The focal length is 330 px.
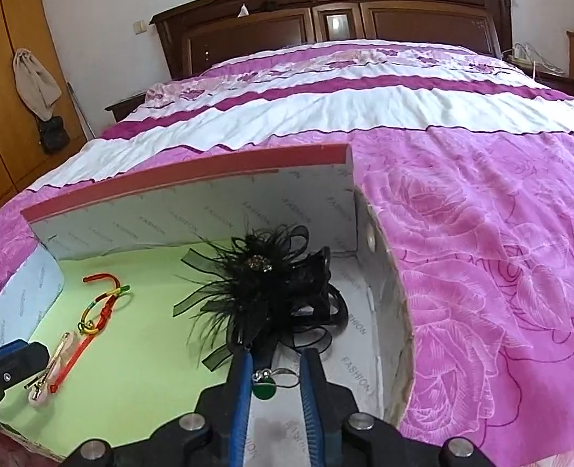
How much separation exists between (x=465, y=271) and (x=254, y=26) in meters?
1.78

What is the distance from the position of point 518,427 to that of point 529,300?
7.9 centimetres

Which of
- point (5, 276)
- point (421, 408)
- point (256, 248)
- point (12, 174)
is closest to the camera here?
point (421, 408)

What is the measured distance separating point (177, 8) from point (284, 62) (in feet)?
3.01

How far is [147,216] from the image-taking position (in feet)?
0.71

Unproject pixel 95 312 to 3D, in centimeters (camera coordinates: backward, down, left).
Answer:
(-21.7, 5.6, 14.7)

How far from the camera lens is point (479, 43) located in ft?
4.31

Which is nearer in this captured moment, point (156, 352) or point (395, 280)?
point (395, 280)

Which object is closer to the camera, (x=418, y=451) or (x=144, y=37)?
(x=418, y=451)

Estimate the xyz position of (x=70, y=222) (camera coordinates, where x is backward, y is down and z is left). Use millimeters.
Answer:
(-223, -14, 171)

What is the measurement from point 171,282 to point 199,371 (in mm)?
83

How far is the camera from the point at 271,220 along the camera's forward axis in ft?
0.68

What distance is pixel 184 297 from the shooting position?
0.21 metres

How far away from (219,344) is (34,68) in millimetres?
2390

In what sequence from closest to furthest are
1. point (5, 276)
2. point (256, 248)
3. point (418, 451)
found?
point (418, 451), point (256, 248), point (5, 276)

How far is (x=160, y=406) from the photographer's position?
0.15 m

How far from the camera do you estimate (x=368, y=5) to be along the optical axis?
1376 millimetres

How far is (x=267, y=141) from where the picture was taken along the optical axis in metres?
0.43

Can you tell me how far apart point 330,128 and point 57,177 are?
55.5 cm

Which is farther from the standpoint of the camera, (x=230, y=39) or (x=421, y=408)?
(x=230, y=39)

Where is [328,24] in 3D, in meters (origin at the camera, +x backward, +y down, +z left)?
(-1.462, -1.095, -0.223)

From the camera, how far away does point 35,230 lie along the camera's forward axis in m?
0.23

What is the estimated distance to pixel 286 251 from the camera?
0.571 feet
